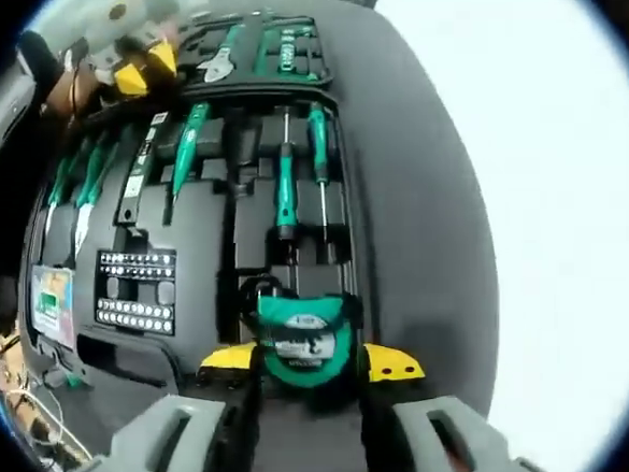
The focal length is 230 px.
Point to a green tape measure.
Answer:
(303, 342)

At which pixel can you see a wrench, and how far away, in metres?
(218, 66), 0.199 metres

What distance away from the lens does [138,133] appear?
162 millimetres

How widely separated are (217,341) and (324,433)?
101 millimetres

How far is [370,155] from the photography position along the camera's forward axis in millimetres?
197

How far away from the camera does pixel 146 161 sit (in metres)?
0.154

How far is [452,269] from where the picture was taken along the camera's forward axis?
0.186 meters

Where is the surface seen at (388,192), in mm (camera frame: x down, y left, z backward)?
(-38, -65, -189)

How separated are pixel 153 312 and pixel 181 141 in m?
0.145

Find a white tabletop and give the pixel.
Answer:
[574,200]

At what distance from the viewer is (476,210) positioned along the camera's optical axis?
22.7 centimetres

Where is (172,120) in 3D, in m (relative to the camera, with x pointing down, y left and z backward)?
(-0.115, 0.140, -0.172)

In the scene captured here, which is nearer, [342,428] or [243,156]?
[342,428]

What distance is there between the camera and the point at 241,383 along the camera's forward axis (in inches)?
2.69

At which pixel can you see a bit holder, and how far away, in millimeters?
[133, 308], 120 millimeters

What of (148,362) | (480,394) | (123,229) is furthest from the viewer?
(480,394)

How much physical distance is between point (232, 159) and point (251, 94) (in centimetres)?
8.0

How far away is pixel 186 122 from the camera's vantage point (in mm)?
173

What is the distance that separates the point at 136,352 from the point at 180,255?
0.081 meters

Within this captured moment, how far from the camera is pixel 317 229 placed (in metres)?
0.161

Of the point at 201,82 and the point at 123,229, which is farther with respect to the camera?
the point at 201,82
